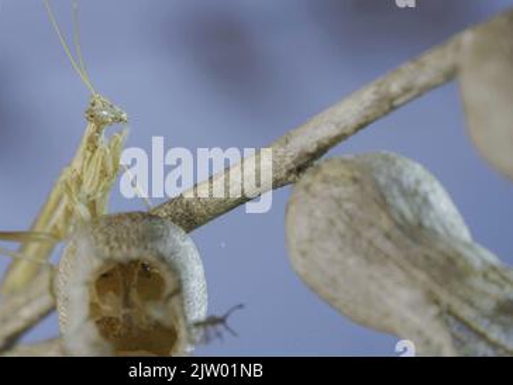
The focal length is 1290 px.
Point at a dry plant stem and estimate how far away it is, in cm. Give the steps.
Pixel: (320, 136)
Endpoints: (171, 220), (455, 54)
Apparent size = sqrt((455 - 171)^2 + (220 - 54)^2) = 329 px
Real size ≈ 2.7 cm
Depth = focal length * real size / apparent size = 1290 * 2.7 / 329 = 10.6 cm
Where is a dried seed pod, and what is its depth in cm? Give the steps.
Pixel: (130, 288)
Endpoints: (58, 303), (203, 272)
Apparent size = sqrt((203 - 58)^2 + (303 - 272)^2) = 148 px
Real size ≈ 1.2 cm
Depth = focal length * real size / apparent size = 1290 * 1.2 / 148 = 10.5 cm
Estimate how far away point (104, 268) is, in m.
0.103
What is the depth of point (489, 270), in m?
0.101
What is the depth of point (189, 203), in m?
0.116
